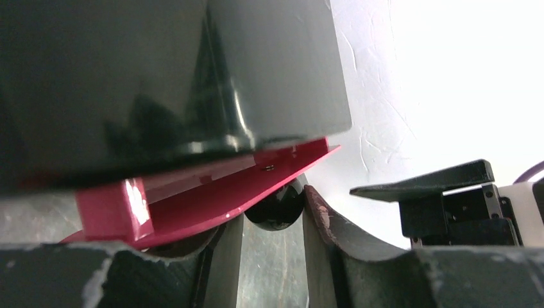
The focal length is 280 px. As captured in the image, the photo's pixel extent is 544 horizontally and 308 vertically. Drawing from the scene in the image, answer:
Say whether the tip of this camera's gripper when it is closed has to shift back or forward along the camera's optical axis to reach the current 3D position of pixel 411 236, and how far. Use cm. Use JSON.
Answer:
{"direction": "forward", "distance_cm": 14.7}

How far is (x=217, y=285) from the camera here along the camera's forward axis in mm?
76

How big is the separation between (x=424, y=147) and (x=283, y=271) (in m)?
0.386

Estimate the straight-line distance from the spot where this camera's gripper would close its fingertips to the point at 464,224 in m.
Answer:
0.216

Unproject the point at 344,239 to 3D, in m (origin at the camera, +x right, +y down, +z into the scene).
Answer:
(0.018, 0.023, 0.075)

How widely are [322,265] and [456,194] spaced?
0.261 meters

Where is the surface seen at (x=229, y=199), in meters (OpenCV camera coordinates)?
(-0.016, 0.016, 0.098)

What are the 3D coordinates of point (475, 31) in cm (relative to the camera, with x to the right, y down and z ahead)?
(31.9, -19.8, 43.9)

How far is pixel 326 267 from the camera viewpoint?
74 millimetres

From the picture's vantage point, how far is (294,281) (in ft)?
1.672

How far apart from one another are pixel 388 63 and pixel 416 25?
72 millimetres

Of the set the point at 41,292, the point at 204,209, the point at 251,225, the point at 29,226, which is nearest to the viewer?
the point at 41,292

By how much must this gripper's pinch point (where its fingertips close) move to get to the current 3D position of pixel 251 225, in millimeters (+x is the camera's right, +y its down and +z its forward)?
(-34, 84, 255)

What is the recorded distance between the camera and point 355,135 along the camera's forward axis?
607 millimetres

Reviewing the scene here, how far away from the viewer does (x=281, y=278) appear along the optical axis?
464mm

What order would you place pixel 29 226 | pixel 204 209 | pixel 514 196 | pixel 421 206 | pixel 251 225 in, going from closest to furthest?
pixel 204 209 → pixel 29 226 → pixel 514 196 → pixel 421 206 → pixel 251 225

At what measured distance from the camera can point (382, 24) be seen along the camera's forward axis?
464mm

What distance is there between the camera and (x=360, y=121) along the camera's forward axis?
23.00 inches

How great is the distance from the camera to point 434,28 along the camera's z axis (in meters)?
0.450

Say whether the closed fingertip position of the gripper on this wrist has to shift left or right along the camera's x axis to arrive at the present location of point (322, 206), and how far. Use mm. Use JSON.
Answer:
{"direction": "right", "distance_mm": 20}

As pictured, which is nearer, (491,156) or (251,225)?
(251,225)

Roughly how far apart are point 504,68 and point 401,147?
0.722ft

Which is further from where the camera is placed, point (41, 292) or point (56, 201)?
point (56, 201)

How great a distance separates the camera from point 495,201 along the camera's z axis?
0.249 m

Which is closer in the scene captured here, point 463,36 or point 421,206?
point 421,206

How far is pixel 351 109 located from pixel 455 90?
0.610 feet

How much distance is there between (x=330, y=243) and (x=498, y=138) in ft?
2.060
